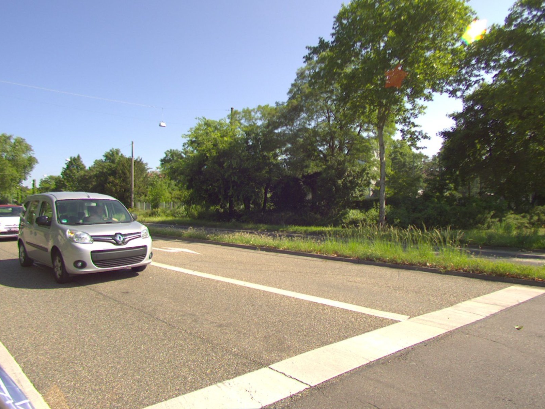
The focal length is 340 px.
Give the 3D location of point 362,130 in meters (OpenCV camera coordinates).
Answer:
(7.71, -6.17, 29.37)

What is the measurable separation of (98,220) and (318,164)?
1758 cm

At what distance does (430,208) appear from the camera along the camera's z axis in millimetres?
21386

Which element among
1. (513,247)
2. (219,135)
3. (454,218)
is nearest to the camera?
(513,247)

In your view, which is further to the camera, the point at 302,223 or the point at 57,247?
the point at 302,223

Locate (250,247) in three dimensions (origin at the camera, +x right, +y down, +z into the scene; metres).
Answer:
(-0.74, 1.37, 11.15)

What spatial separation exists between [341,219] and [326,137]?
18.8 feet

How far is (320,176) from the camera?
2661cm

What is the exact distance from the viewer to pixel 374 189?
28199 mm

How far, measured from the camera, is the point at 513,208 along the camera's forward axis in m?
24.0

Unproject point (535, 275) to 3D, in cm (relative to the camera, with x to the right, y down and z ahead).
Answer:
(482, 126, 635)

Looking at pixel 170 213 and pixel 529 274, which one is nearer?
pixel 529 274

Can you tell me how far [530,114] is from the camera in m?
21.8

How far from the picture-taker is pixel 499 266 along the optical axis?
673 centimetres

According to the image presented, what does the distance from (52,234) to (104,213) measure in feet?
7.69

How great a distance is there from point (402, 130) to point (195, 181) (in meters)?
16.5

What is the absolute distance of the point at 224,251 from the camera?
35.2 feet

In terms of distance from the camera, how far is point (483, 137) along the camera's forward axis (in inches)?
918

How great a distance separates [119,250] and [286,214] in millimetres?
19417

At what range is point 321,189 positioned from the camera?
24995 mm

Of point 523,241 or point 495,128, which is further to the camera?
point 495,128

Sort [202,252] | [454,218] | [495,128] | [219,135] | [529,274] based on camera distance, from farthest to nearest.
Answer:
[219,135] > [495,128] > [454,218] > [202,252] > [529,274]

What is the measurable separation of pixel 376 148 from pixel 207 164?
40.2 ft
